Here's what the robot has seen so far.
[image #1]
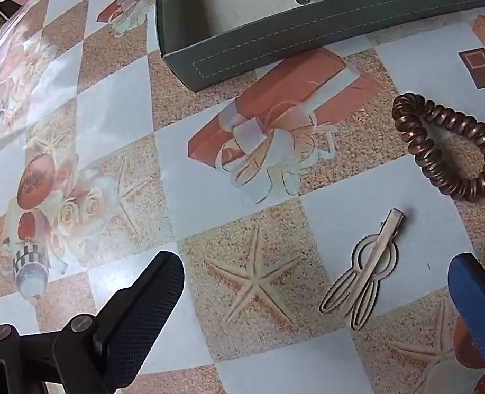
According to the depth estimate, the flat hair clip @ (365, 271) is 132mm from the camera.
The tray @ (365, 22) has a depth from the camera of 148mm.
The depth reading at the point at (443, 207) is 128mm.
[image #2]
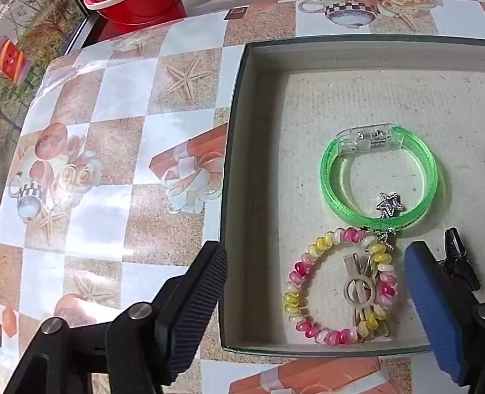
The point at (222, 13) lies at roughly 299mm from the camera.
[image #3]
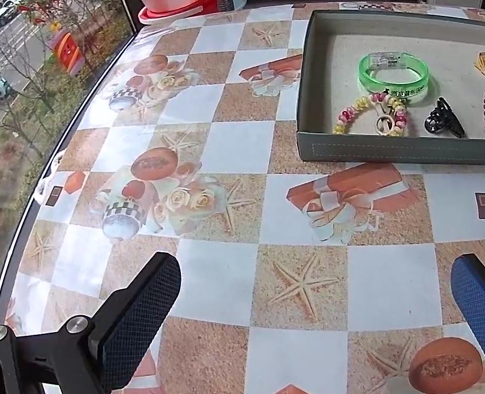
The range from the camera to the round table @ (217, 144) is 312mm.
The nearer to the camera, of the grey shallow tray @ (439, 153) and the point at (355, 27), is the grey shallow tray @ (439, 153).
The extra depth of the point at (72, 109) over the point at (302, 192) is 783mm.
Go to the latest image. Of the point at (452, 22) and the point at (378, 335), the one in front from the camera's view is the point at (378, 335).
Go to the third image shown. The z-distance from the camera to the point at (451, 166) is 240mm.
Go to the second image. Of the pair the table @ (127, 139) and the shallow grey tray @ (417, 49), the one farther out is the table.
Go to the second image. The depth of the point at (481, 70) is 206mm.
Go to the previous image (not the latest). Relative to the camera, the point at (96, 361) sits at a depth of 73mm.
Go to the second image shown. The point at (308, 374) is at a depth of 179mm.
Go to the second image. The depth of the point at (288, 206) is 215mm.
